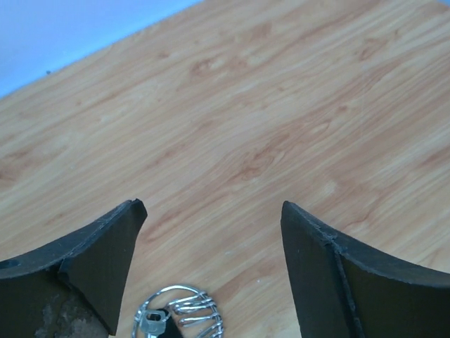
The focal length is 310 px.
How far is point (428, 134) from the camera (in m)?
0.345
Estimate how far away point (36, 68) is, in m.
0.498
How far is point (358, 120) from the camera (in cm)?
36.8
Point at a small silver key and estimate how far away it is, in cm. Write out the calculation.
Pixel: (152, 322)
Opposite edges: (140, 323), (165, 323)
Apparent size = 165 - 140 = 25 px
Physical size ≈ 2.4 cm
Distance from the camera = focal length × physical size / apparent size = 310 × 2.4 / 25 = 29.8 cm
